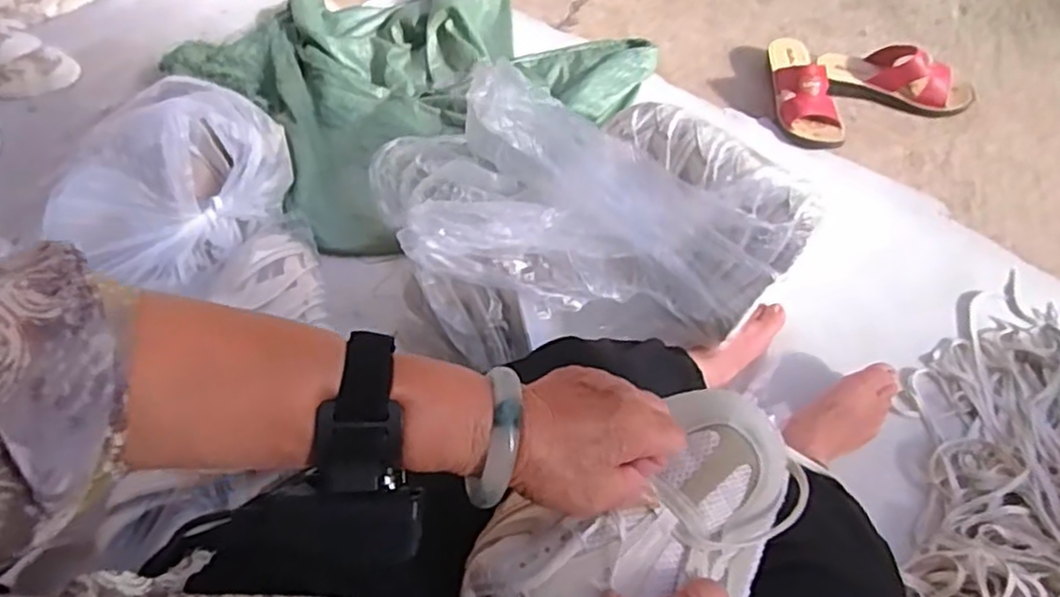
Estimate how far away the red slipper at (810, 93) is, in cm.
111.2
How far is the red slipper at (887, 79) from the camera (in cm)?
111.8
